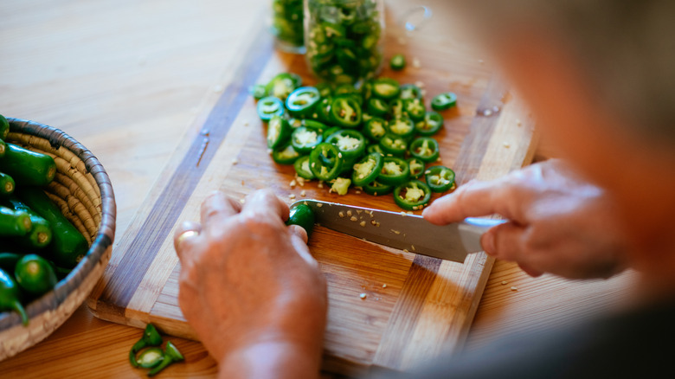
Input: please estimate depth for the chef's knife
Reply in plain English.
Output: 80.1 cm, roughly.
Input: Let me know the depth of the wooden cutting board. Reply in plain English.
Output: About 81.2 cm.
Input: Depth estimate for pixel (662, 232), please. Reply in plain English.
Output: Somewhere near 57.6 cm.
